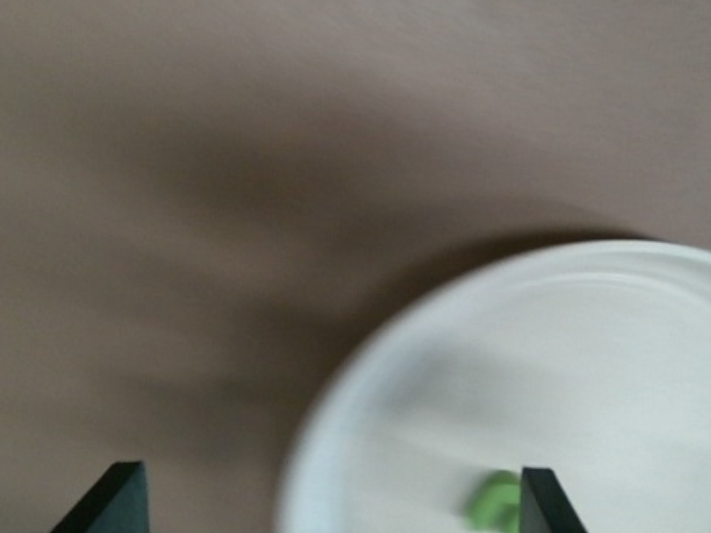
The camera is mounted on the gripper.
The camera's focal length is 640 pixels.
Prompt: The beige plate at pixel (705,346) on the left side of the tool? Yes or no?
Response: No

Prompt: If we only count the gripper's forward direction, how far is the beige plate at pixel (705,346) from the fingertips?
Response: 2.1 inches

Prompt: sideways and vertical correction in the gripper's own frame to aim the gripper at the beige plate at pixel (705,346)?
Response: 4.8 inches right and 0.8 inches up

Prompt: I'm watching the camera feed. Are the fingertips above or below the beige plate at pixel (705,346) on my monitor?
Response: Below

